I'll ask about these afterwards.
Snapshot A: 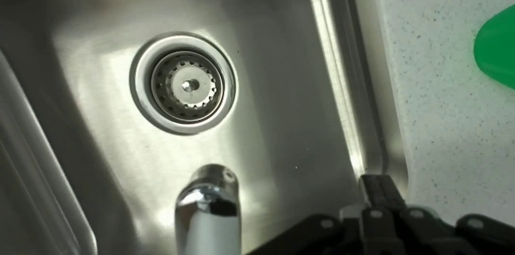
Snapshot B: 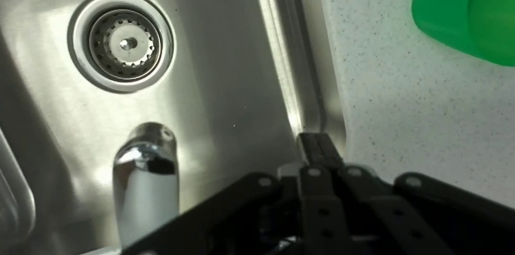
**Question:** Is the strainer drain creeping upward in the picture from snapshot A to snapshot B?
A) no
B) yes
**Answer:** B

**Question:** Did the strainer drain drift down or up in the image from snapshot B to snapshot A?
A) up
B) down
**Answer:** B

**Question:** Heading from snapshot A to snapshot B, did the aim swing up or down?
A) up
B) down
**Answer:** B

